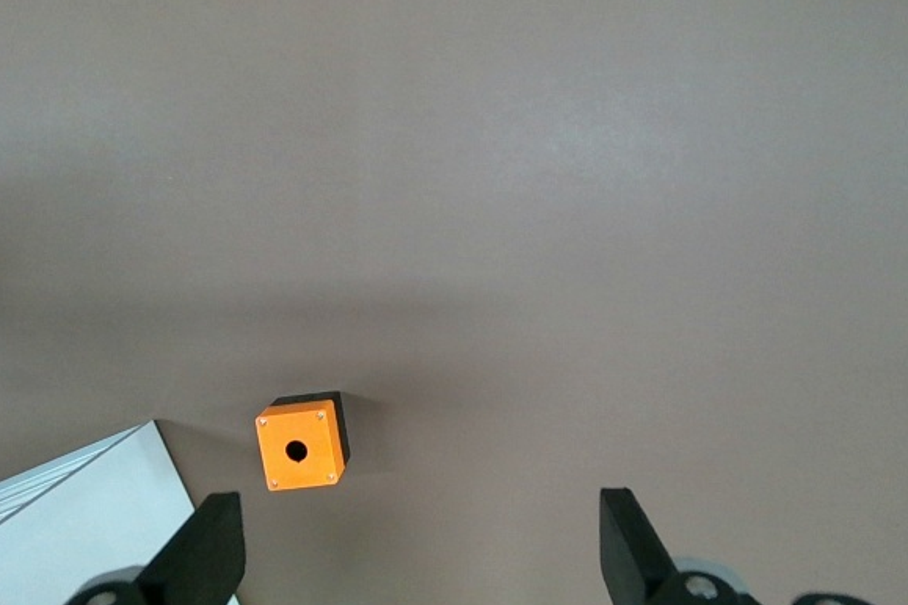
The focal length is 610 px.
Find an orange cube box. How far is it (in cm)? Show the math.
Location: (303, 428)
Opposite edges: (259, 446), (345, 436)
Span in the image = √((345 − 259)² + (446 − 436)²) = 87 px
Physical span ≈ 8.4 cm
Distance = focal length × physical span / span in the image = 610 × 8.4 / 87 = 58.9 cm
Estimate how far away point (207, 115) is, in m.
0.62
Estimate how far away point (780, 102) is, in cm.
59.5
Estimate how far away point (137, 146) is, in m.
0.62
